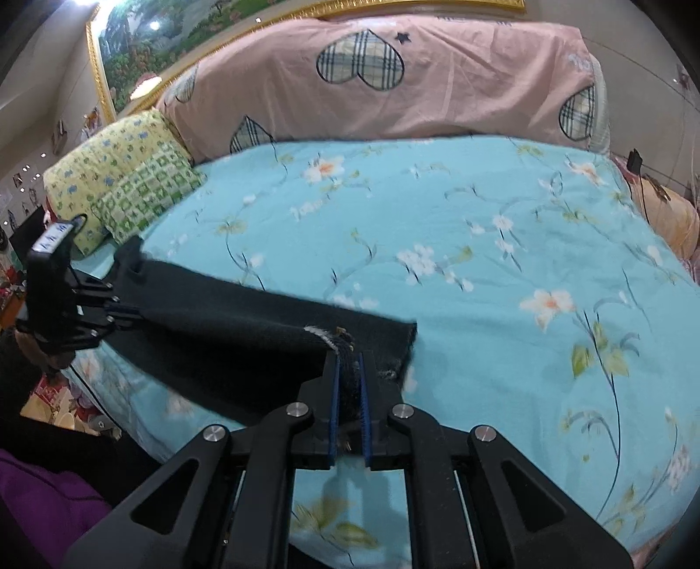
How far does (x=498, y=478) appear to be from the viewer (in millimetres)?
47

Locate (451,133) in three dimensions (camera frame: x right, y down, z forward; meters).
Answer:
(0.243, -0.359, 0.520)

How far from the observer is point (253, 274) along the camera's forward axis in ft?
1.152

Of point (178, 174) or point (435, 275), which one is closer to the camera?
point (435, 275)

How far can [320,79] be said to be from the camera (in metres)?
0.519

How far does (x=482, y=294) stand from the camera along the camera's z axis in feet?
0.748

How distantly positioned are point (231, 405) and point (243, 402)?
0.014m

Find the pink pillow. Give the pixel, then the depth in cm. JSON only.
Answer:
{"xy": [438, 75], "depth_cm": 45.6}

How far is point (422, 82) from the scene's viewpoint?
18.88 inches

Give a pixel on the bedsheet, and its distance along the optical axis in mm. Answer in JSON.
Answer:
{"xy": [438, 228], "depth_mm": 315}

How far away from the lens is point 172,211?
25.13 inches

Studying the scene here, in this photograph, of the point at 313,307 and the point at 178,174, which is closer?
the point at 313,307

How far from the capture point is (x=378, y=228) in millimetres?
344

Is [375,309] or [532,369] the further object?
[375,309]

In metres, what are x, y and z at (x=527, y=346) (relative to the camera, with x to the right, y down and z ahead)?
(0.143, 0.047, 0.175)

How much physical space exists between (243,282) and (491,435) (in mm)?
334

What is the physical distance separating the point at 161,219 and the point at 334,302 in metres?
0.661

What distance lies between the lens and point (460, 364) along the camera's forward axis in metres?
0.183

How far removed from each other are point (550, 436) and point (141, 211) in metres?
0.934
